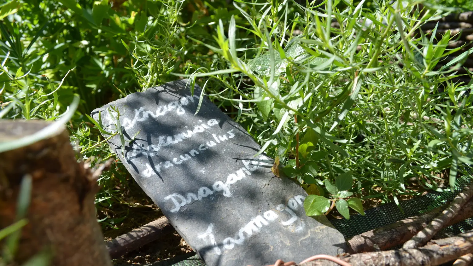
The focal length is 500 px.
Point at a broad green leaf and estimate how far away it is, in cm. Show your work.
Location: (265, 64)
Opposite edges: (248, 65), (287, 63)
Apparent span = sqrt((287 - 248)^2 + (65 - 63)^2) = 39 px
Real span: about 4.3 cm
Depth = focal length * real span / apparent span = 500 * 4.3 / 39 = 55.1 cm
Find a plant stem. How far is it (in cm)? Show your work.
Location: (297, 144)
Opposite edges: (295, 114), (298, 168)
Apparent span = sqrt((298 - 295)^2 + (168 - 114)^2) = 54 px
Real span: about 6.3 cm
Depth = focal length * real span / apparent span = 500 * 6.3 / 54 = 58.3 cm
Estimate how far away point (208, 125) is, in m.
0.640
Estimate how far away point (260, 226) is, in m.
0.531
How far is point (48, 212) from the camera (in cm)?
37.4
